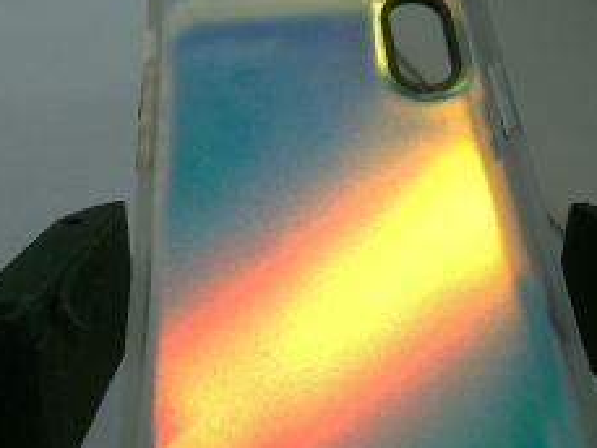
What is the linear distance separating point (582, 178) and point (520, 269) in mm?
209

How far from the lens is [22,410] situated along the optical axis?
0.213 feet

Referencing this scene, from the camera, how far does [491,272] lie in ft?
0.284

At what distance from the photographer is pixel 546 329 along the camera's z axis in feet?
0.272

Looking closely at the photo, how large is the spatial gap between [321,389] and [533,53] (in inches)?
9.46

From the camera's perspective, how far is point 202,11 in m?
0.112

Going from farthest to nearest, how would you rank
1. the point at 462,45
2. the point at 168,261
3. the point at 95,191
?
the point at 95,191
the point at 462,45
the point at 168,261

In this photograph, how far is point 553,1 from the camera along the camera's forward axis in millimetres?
252

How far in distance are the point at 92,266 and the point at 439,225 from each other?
0.171 feet

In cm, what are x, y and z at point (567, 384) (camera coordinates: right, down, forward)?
(3.8, 2.3, 7.9)

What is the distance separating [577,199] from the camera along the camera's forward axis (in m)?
0.274

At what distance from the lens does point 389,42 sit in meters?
0.105

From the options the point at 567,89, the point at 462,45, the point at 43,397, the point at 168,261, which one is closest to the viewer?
the point at 43,397

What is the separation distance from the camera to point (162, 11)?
114 mm

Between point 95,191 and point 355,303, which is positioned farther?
point 95,191

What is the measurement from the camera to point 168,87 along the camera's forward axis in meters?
0.103

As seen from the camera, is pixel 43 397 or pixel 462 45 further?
pixel 462 45

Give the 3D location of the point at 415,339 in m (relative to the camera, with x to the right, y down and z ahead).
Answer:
(0.017, 0.017, 0.081)

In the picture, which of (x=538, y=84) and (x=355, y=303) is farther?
(x=538, y=84)

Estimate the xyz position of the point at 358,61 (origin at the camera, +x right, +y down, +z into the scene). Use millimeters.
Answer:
(11, -30, 105)

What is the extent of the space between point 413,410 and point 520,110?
0.782ft

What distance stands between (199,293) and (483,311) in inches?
1.66

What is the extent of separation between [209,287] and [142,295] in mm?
11
